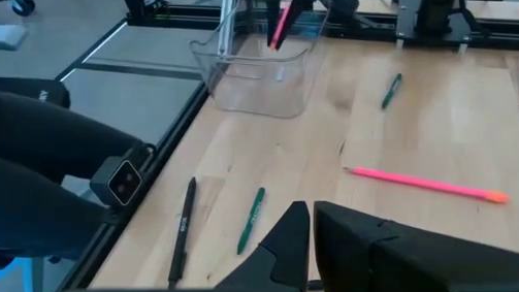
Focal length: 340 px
<question>Gripper needs clearance from the long pink pencil @ (495, 196). Right or left?</question>
<answer>left</answer>
<question>State whether the gripper appears to the left or right of the dark green pen @ (261, 190) in the photo.</question>
<answer>right</answer>
<question>Would moving the gripper to the right take it away from the black pen @ (179, 258)?</question>
<answer>yes</answer>
<question>Taking the black pen @ (179, 258) as the starting point, is the dark green pen @ (261, 190) up or down in the frame?</question>
<answer>up</answer>
<question>To get to the long pink pencil @ (495, 196), what vertical direction in the photo does the black pen @ (179, 258) need to move in?</question>
<answer>up</answer>
